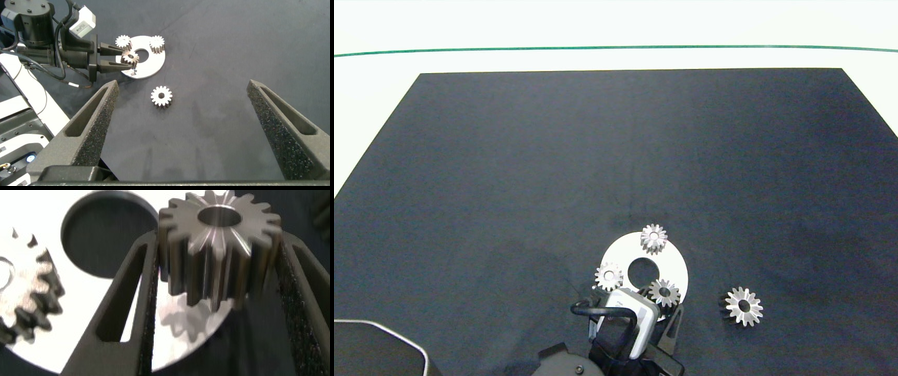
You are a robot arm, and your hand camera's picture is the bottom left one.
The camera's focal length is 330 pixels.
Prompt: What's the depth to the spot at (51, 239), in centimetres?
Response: 15.8 cm.

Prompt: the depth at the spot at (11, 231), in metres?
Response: 0.129 m.

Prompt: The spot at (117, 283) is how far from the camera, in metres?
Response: 0.095 m.

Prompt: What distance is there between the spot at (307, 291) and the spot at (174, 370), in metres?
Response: 0.085 m.

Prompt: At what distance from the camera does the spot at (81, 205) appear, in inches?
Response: 6.8 in.

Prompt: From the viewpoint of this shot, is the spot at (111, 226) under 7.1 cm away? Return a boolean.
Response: False

